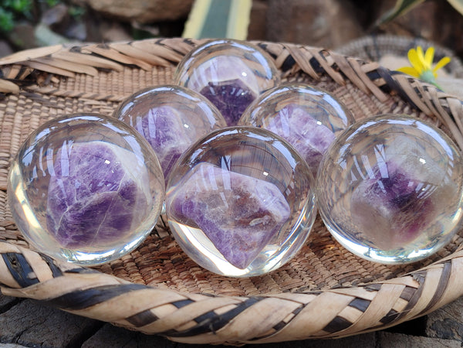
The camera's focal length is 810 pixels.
Give the true size of the purple amethyst inclusion @ column 230, row 210 along its longest axis.
Answer: 4.2 centimetres
Planning a pinch grasp on the chevron amethyst crystal @ column 85, row 188: how wide is it?
Answer: 5.9 centimetres
